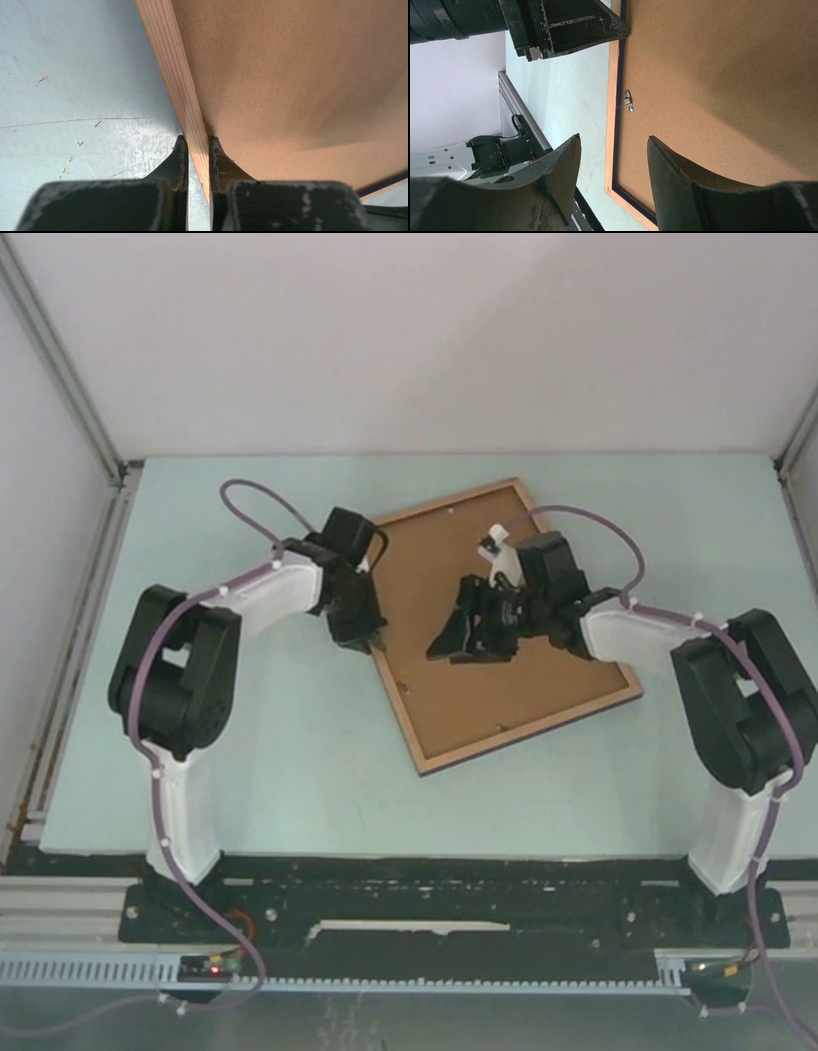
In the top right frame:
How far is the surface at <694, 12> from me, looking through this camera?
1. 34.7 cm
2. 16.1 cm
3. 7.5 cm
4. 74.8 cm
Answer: 2
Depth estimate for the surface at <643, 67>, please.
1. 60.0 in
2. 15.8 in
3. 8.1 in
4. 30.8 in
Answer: 3
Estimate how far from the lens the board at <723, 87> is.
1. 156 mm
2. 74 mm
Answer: 1
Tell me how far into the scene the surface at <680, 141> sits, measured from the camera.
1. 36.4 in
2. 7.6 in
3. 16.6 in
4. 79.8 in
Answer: 2
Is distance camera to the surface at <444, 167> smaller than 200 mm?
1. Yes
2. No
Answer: 2
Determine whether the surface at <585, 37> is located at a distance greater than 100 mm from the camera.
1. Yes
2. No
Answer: 1
